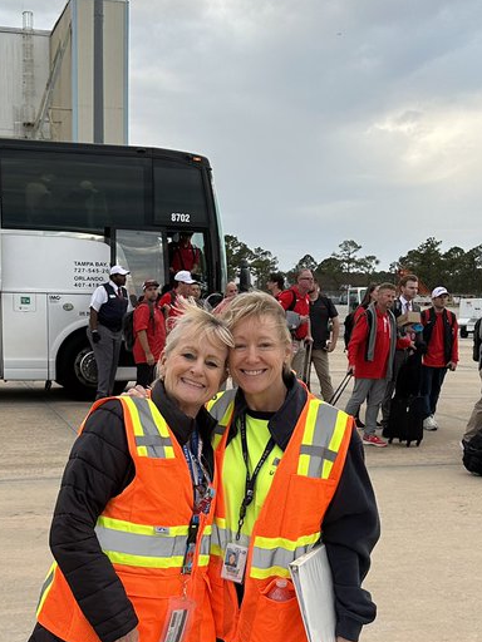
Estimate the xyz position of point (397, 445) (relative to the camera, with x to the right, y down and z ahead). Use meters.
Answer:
(1.62, 1.30, 10.06)

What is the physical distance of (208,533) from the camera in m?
2.43

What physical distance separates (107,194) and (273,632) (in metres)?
12.1

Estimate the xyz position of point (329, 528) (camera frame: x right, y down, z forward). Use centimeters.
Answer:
(22, 52, 242)

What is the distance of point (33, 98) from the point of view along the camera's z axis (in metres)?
37.2

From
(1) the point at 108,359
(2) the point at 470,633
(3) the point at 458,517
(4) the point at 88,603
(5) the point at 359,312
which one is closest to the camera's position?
(4) the point at 88,603

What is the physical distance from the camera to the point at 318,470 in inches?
92.3

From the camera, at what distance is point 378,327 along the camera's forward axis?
31.2 feet

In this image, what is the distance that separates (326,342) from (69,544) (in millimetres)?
10845

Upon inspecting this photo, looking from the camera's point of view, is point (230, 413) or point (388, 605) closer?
point (230, 413)

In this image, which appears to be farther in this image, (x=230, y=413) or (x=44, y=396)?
(x=44, y=396)

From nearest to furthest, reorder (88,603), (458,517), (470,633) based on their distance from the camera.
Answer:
(88,603)
(470,633)
(458,517)

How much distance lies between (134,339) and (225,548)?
408 inches

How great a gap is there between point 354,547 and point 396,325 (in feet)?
25.6

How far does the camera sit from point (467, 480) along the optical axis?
820 cm

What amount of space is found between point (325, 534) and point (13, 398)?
40.2 feet

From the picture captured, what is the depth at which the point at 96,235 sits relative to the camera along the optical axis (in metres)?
13.9

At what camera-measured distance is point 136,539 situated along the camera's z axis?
89.1 inches

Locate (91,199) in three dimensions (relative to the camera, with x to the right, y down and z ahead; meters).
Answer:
(-2.10, -1.66, 13.96)

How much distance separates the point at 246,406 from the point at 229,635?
579 millimetres

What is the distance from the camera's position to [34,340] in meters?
13.6

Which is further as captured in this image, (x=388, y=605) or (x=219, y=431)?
(x=388, y=605)

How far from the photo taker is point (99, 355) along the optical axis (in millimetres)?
12352
